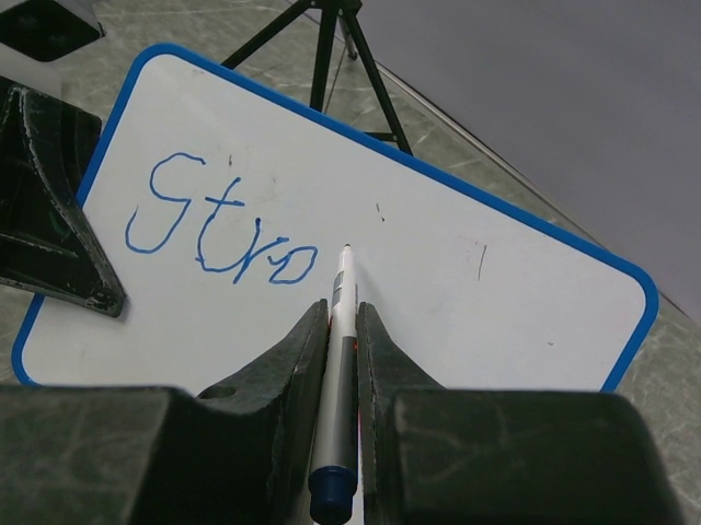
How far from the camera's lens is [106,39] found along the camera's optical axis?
2.197ft

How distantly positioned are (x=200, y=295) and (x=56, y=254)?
0.078 metres

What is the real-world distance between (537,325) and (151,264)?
209mm

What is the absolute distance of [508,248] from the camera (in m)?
0.222

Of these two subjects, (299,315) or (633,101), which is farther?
(633,101)

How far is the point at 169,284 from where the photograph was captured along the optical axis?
23.9cm

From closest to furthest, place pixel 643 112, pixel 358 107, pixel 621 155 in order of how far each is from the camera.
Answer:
1. pixel 643 112
2. pixel 621 155
3. pixel 358 107

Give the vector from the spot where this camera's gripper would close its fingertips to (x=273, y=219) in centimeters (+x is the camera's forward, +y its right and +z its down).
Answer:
(8.4, -4.1, -4.1)

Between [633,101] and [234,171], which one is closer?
[234,171]

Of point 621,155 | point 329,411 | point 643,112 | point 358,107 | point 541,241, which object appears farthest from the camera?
point 358,107

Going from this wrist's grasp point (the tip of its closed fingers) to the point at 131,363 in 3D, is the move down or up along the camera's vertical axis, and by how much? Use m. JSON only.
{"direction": "down", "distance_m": 0.040}

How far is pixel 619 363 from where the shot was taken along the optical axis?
214 mm

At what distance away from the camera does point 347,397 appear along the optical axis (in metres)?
0.100

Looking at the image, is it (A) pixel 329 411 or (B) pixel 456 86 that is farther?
(B) pixel 456 86

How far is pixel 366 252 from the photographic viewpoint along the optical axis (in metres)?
0.229

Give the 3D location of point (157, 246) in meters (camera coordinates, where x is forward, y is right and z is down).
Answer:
(0.238, -0.112, -0.007)

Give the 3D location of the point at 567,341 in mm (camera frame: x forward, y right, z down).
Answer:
(217, 106, 41)

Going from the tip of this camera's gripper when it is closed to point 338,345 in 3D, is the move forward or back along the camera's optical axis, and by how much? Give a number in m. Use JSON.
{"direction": "back", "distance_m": 0.026}

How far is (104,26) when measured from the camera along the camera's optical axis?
0.686m

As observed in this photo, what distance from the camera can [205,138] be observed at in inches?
9.21

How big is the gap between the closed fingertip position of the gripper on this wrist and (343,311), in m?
0.005

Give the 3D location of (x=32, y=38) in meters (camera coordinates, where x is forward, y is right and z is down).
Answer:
(0.224, -0.171, -0.116)

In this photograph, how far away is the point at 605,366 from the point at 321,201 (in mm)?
168

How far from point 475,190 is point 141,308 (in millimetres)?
193

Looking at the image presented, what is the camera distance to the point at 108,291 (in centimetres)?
23.0

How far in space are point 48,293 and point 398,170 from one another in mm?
200

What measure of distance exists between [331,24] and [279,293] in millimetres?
385
